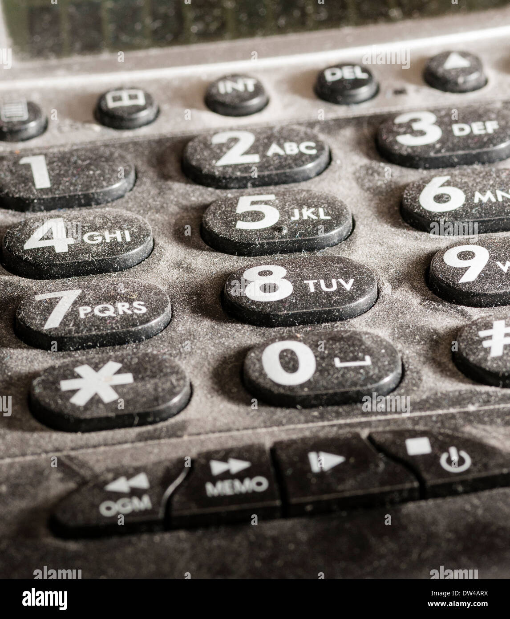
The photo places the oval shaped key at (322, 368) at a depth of 9.6 centimetres.
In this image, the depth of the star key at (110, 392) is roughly 9.4 centimetres.
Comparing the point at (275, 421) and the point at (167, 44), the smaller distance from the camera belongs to the point at (275, 421).
